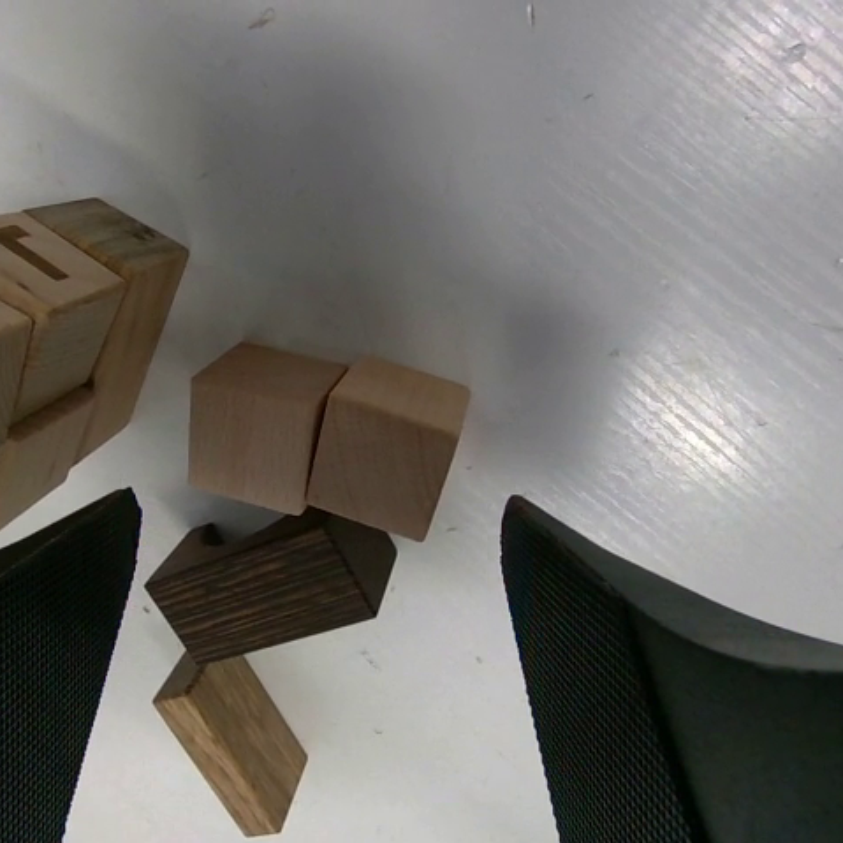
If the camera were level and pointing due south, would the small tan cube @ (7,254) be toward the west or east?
east

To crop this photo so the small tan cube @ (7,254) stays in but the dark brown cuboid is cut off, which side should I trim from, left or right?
right

